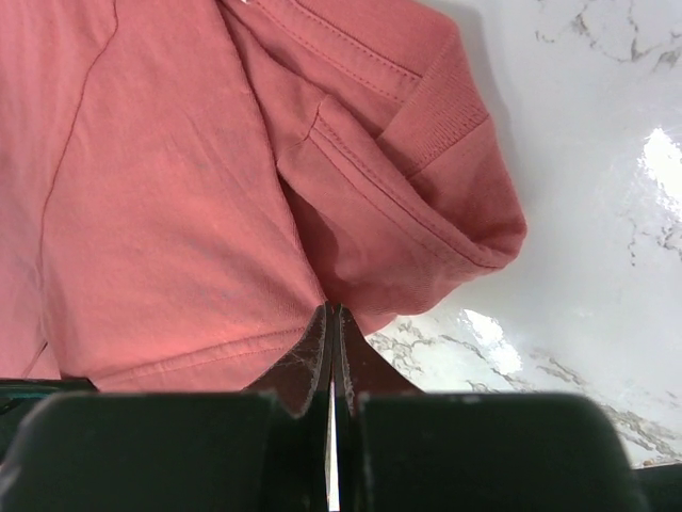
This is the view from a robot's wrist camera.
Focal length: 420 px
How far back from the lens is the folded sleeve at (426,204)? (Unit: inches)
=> I'd say 5.4 inches.
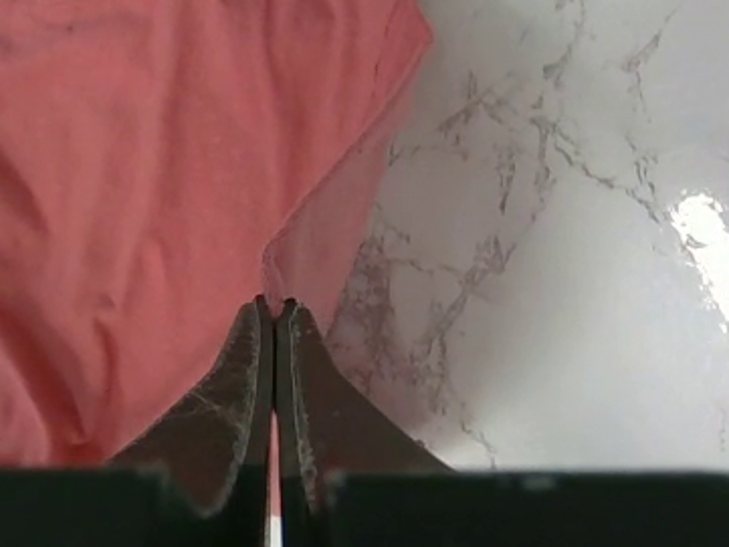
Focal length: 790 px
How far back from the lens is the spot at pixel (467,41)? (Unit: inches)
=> I'd say 11.7 inches.
